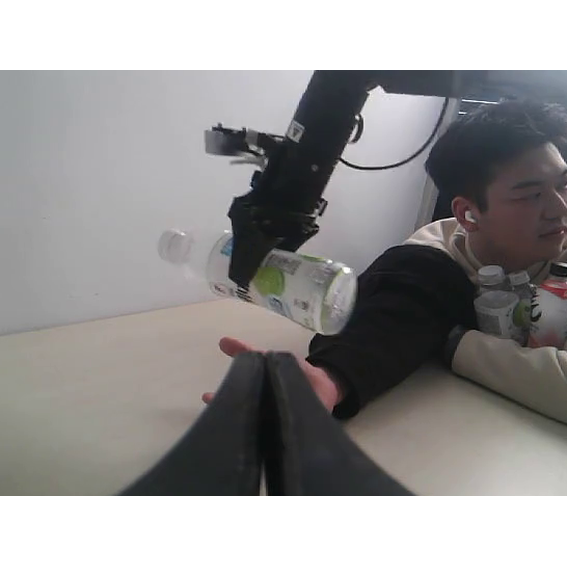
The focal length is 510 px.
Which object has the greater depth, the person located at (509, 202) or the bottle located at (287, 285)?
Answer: The person.
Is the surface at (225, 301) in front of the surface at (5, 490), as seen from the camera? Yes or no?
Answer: No.
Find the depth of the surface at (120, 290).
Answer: 84.2 cm.
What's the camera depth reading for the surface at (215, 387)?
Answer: 67.6 cm.
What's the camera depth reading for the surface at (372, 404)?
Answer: 69.9 cm.
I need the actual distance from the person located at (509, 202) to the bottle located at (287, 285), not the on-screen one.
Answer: 43.5 cm.
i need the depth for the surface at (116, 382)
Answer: 64.4 cm.
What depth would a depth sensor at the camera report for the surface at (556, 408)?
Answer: 73.2 cm.
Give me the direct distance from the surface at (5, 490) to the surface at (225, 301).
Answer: 60.7 cm.
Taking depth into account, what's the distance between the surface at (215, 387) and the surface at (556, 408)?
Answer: 46.6 cm.
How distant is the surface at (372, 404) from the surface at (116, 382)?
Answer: 33.3 cm.
